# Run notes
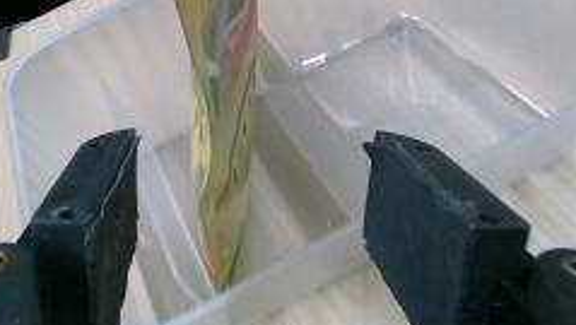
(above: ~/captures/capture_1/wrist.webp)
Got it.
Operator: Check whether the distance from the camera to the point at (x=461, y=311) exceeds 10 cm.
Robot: No.
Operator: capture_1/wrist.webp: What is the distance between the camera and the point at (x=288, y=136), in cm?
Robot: 29.6 cm.
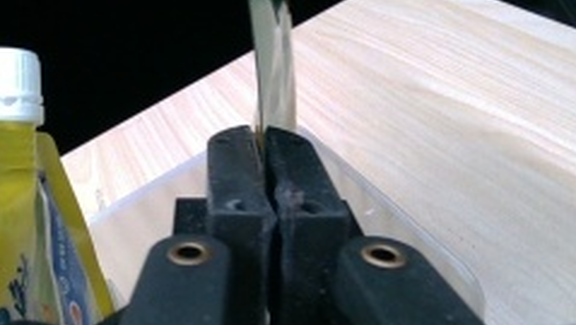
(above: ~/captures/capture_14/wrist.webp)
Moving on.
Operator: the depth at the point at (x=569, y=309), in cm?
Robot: 26.5 cm.
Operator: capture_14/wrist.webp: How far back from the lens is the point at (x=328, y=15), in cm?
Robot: 48.5 cm.
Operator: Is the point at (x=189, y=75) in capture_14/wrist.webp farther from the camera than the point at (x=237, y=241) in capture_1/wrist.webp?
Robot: Yes.
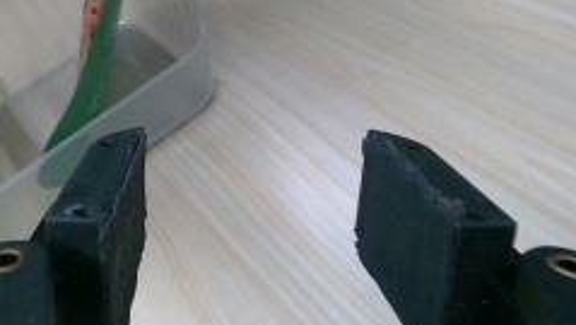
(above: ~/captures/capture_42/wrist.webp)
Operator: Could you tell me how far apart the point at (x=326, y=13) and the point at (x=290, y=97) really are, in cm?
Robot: 7.7 cm.
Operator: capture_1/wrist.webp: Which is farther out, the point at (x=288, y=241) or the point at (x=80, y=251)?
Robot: The point at (x=288, y=241).
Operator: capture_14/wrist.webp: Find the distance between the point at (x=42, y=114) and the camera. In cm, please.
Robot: 14.8 cm.
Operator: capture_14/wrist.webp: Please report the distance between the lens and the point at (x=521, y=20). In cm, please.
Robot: 42.1 cm.
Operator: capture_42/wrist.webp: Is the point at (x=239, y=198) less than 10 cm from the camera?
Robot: No.
